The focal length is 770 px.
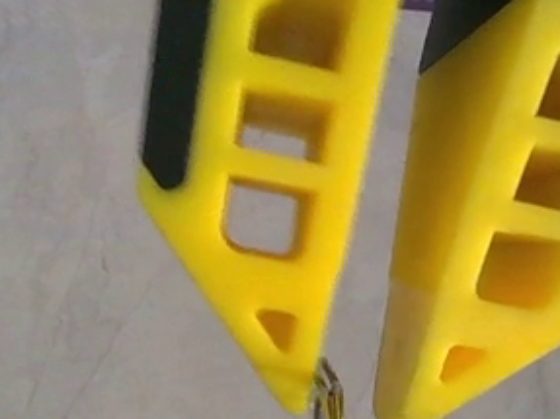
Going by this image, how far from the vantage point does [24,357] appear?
34.5cm

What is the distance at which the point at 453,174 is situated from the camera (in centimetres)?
9.8

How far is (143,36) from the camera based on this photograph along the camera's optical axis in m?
0.560

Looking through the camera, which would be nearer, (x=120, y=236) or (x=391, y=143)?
(x=120, y=236)

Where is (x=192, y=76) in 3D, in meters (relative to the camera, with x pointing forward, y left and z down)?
(0.084, 0.009, -0.014)

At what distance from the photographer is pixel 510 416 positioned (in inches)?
13.12

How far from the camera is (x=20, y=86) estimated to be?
503mm

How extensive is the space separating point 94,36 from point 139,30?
0.033 metres

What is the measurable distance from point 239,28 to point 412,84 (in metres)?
0.460

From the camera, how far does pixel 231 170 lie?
0.087 meters

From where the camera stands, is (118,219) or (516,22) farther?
(118,219)

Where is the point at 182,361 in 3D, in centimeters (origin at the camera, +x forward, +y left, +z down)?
(34.8, 4.3, 6.8)

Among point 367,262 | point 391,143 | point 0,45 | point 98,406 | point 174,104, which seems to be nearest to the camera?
point 174,104

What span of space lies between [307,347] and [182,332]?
27.3 centimetres

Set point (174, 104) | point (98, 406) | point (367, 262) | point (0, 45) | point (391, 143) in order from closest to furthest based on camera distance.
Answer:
point (174, 104), point (98, 406), point (367, 262), point (391, 143), point (0, 45)

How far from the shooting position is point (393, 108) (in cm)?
50.5

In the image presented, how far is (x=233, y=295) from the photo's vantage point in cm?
9.2

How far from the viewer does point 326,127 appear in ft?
0.284

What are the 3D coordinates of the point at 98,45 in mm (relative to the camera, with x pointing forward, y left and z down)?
(547, 127, -116)

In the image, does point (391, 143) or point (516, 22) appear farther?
point (391, 143)

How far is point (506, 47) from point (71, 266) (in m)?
0.329

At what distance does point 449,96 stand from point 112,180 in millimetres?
351
